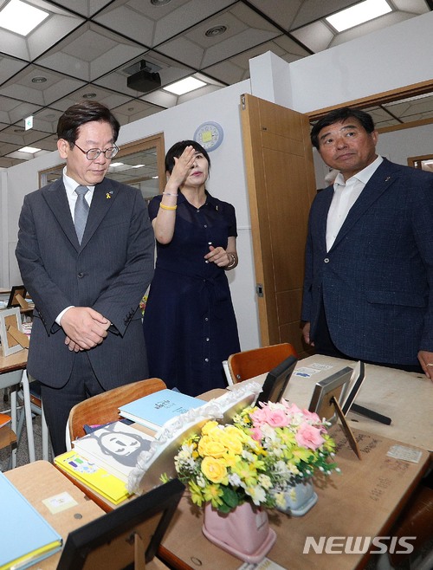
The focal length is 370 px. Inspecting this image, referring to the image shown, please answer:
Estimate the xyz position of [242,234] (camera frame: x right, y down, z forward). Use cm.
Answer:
(25, -48, 354)

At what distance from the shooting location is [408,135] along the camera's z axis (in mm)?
6770

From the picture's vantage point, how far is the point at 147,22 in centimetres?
362

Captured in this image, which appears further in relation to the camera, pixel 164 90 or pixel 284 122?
pixel 164 90

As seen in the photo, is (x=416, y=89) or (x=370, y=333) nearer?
(x=370, y=333)

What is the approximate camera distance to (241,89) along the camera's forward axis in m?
3.48

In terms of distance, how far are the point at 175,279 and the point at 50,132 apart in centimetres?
597

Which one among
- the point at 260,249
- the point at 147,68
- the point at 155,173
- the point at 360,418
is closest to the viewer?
the point at 360,418

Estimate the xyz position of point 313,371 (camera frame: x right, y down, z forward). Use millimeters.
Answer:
(409, 365, 1571)

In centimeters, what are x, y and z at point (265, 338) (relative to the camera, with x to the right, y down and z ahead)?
(33, 36, 253)

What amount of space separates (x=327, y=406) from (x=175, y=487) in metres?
0.48

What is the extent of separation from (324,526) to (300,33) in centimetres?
454

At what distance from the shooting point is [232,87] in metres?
3.53

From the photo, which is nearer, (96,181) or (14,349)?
(96,181)

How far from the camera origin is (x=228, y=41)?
404 cm

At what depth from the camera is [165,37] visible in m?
3.91

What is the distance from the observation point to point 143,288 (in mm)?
1487

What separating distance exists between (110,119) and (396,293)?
54.4 inches

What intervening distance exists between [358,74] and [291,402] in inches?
116

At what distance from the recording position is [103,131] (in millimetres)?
1382

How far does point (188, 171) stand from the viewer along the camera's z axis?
75.6 inches

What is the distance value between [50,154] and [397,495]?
6242 millimetres

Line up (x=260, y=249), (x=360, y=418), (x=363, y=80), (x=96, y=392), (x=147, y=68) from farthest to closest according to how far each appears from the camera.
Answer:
(x=147, y=68)
(x=363, y=80)
(x=260, y=249)
(x=96, y=392)
(x=360, y=418)
